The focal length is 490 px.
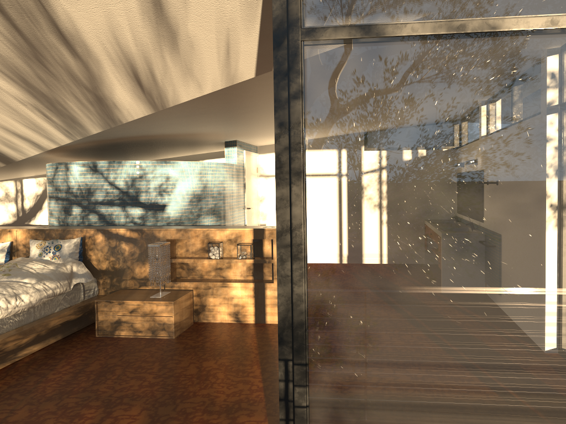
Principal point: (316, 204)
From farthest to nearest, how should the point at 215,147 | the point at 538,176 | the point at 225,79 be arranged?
the point at 215,147, the point at 225,79, the point at 538,176

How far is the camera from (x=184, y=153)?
8445mm

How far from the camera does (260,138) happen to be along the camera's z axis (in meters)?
7.68

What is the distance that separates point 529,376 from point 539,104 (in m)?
1.04

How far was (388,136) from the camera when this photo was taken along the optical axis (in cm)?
190

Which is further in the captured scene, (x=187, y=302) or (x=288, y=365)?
(x=187, y=302)

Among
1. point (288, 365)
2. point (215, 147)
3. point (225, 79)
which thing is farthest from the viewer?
point (215, 147)

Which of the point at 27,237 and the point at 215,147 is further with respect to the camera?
the point at 215,147

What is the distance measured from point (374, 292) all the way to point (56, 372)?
9.87 ft

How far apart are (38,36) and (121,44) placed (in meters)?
0.48

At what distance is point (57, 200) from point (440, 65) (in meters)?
5.81

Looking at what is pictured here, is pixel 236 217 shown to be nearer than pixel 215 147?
Yes

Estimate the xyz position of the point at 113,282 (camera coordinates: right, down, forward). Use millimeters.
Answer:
(-2147, 826, 5150)

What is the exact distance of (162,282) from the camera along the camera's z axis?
472 centimetres

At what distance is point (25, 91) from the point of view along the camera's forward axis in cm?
403

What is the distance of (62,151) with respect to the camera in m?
6.48

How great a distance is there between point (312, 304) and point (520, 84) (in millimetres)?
1168

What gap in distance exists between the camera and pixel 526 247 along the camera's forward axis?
6.10ft

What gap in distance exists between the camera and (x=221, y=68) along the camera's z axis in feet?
11.6

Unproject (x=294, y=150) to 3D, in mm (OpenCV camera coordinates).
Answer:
(-91, -214, 1943)

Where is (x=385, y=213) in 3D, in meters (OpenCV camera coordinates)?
(0.27, 0.03, 1.92)

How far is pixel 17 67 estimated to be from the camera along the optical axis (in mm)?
3519

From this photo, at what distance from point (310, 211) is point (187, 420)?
178cm
